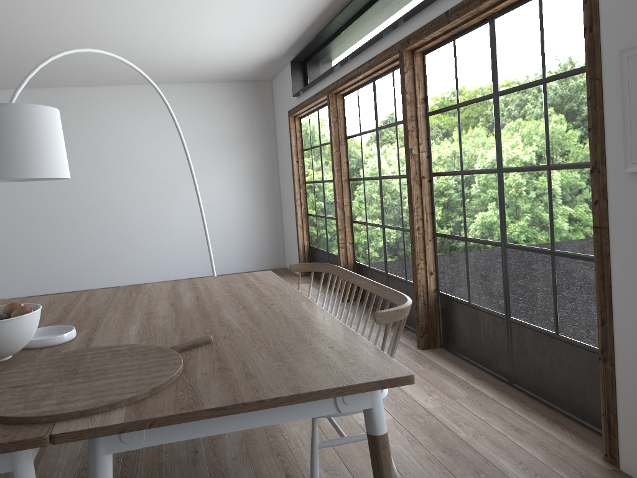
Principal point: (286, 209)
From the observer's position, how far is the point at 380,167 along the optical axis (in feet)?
16.0

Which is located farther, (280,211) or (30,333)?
(280,211)

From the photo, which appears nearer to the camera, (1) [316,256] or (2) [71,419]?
(2) [71,419]

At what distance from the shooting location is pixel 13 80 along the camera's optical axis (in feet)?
22.9

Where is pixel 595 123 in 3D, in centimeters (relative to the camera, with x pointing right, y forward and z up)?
(127, 226, 35)

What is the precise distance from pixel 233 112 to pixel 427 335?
5.08 metres

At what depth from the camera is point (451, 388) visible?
328 centimetres

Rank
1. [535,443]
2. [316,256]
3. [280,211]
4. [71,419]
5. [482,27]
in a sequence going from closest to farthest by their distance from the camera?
[71,419]
[535,443]
[482,27]
[316,256]
[280,211]

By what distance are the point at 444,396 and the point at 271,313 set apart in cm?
144

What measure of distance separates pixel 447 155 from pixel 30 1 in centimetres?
337

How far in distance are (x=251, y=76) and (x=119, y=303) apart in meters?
5.65

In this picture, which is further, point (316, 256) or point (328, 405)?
point (316, 256)

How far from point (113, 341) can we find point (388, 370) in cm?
108

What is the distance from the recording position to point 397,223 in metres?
4.63

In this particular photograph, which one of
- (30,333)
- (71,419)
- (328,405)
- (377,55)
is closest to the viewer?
(71,419)

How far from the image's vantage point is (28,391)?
60.9 inches

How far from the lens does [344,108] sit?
5.65 m

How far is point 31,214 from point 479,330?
248 inches

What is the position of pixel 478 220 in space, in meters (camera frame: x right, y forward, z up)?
(1.20, 3.43, -0.07)

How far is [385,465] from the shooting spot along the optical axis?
155cm

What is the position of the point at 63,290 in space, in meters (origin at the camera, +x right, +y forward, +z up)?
(-3.12, 7.70, -1.14)

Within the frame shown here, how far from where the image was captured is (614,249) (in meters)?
2.23

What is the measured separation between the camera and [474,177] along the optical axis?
343 centimetres
